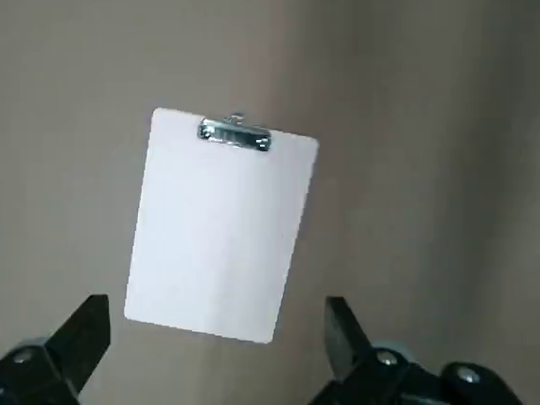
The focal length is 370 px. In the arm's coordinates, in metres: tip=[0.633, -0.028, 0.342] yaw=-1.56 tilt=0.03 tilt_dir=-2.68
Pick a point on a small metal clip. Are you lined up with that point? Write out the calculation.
Small metal clip: at (228, 131)
Going straight down, the gripper lands at: (233, 180)
Gap right in the picture: about -0.005 m
Gap up in the picture: about 0.067 m
Picture right, in the arm's axes = (cos(yaw), sin(yaw)) = (cos(-1.56), sin(-1.56)) = (0.011, -1.000)
Picture up, in the arm's axes = (-sin(yaw), cos(yaw)) = (1.000, 0.011)
Move = gap right * picture right + gap up * picture up = -0.005 * (0.011, -1.000) + 0.067 * (1.000, 0.011) = (0.067, 0.006) m
Goal = tip + move = (0.633, -0.028) + (0.067, 0.006) = (0.700, -0.022) m
Distance to move = sqrt(0.067^2 + 0.006^2) = 0.067 m
Lined up (within 0.02 m)? 0.067 >= 0.02, so no
